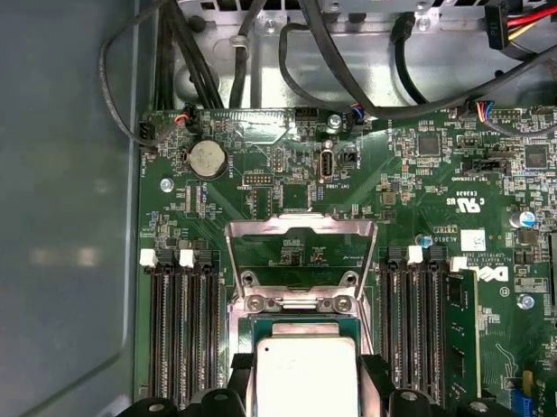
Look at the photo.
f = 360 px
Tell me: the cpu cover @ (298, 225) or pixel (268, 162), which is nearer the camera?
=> the cpu cover @ (298, 225)
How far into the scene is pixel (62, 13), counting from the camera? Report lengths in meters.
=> 0.141m
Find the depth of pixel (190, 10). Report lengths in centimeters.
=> 21.5cm
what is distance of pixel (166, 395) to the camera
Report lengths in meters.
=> 0.189m
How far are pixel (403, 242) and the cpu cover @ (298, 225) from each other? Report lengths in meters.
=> 0.079m
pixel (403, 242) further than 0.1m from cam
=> yes
